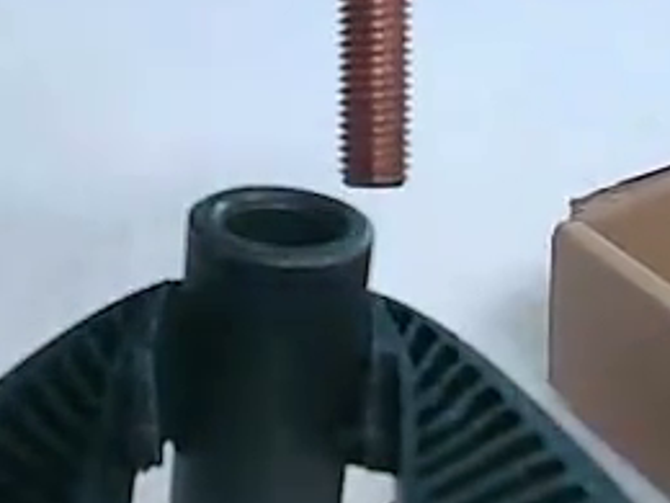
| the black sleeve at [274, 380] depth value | 0.119 m |
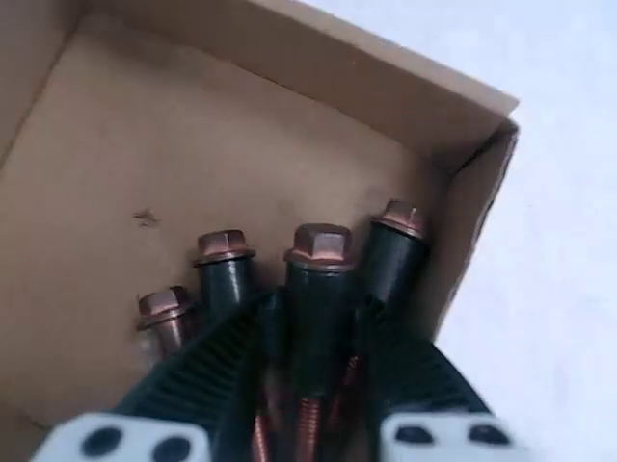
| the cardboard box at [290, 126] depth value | 0.160 m |
